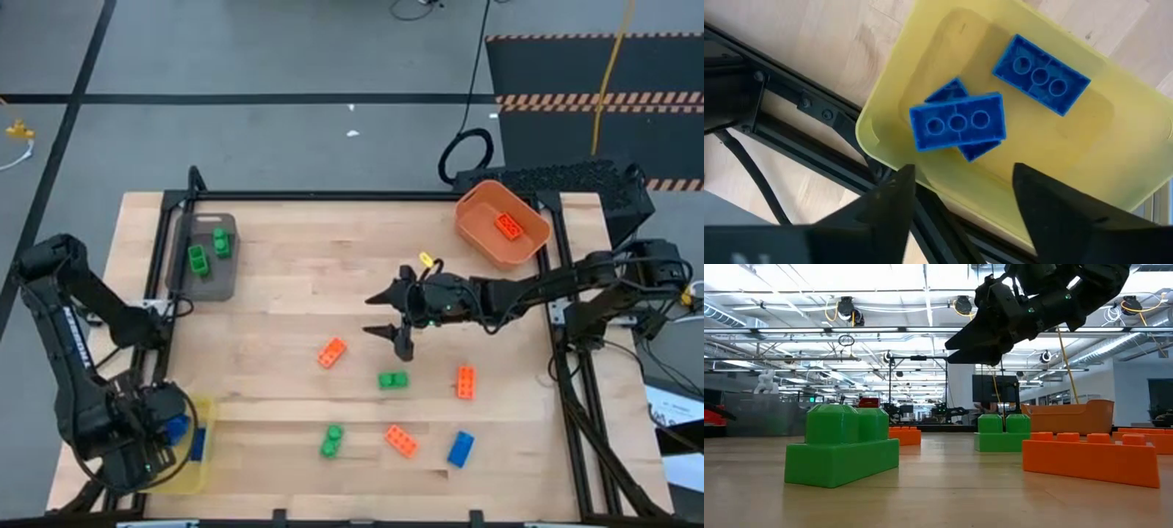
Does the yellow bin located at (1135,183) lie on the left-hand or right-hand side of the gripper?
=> Right
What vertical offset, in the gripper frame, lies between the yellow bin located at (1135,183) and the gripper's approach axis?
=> Down 5.0 cm
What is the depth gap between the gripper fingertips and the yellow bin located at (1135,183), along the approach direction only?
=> 7.4 cm
